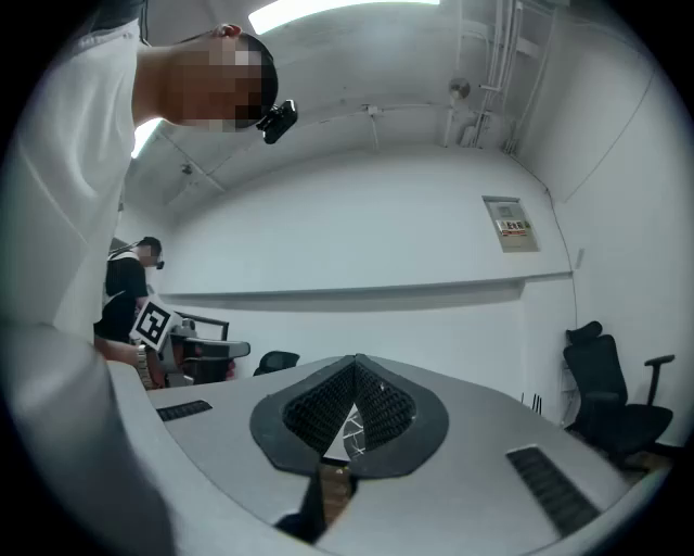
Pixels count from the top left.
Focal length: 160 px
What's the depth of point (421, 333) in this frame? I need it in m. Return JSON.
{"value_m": 1.086}
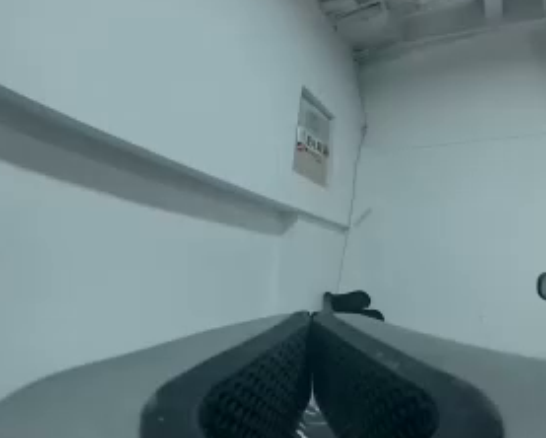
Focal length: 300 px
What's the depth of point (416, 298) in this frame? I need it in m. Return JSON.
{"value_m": 1.908}
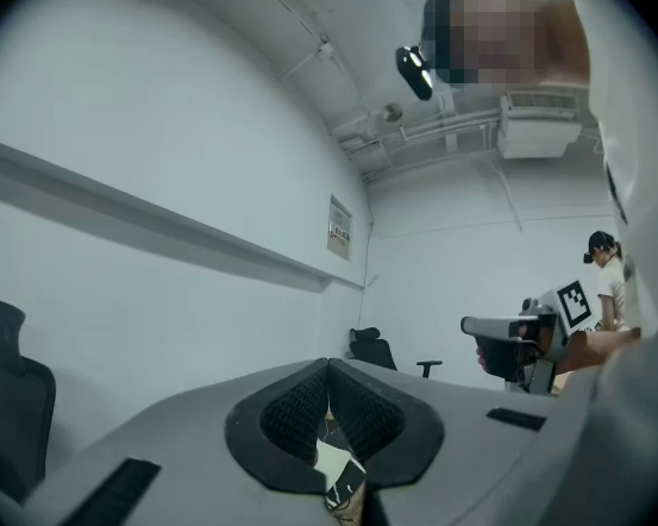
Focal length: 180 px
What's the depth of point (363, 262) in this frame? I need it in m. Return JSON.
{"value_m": 2.211}
